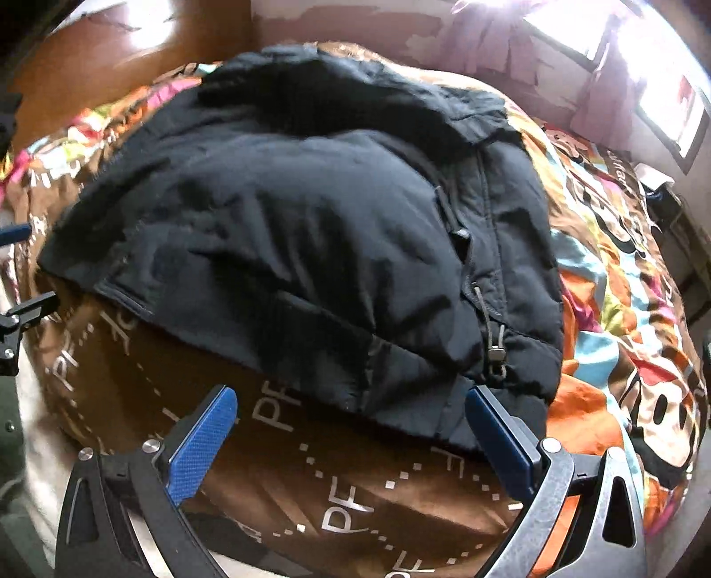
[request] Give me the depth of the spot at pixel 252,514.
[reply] Roughly 4.5 in.
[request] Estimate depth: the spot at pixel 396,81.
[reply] Roughly 9.5 in.
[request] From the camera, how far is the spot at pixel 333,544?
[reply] Roughly 4.3 in.
